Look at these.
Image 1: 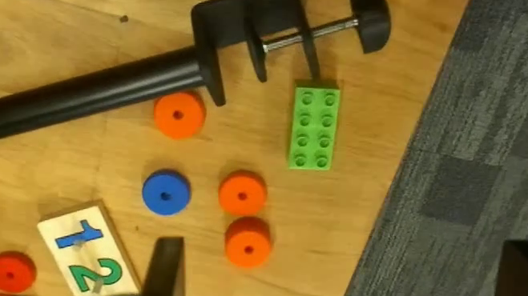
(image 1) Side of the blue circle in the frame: left.
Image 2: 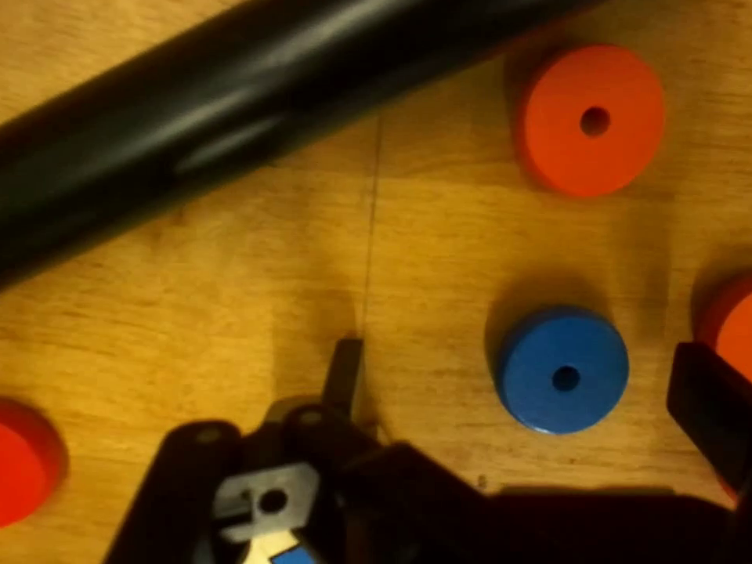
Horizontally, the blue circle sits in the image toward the right.
